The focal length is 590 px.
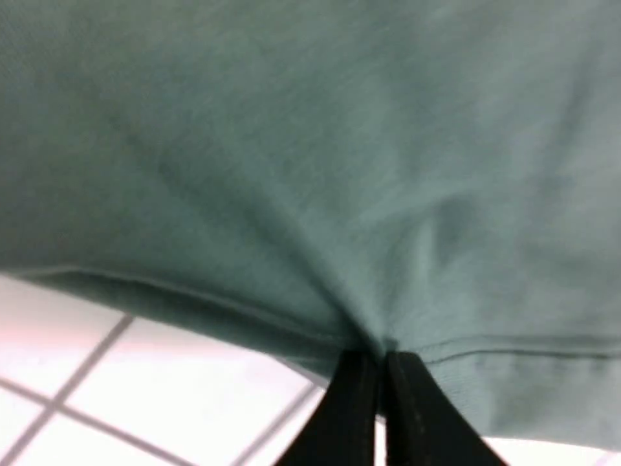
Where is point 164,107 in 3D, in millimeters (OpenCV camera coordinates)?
(-27, -23, 111)

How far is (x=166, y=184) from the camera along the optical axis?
11.6cm

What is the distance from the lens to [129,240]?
11.7cm

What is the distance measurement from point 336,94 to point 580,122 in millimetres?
53

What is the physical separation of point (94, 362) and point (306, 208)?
0.060 metres

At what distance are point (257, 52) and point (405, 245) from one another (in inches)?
1.95

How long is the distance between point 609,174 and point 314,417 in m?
0.087

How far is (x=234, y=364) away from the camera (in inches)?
5.52

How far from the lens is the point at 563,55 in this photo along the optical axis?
0.376 ft

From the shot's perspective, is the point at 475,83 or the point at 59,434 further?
the point at 59,434

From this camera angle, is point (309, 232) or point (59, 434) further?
point (59, 434)

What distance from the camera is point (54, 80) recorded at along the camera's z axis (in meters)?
0.109

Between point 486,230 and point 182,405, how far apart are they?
0.273 feet

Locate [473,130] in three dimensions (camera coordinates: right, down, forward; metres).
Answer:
(0.033, -0.021, 0.119)

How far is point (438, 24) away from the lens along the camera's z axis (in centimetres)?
11.1

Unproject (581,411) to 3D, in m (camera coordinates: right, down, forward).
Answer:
(0.070, 0.046, 0.146)

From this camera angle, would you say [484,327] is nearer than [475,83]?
No

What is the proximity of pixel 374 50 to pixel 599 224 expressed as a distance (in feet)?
0.218

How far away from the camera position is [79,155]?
113 mm

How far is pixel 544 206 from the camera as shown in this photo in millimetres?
128

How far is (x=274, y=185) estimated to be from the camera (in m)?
0.117
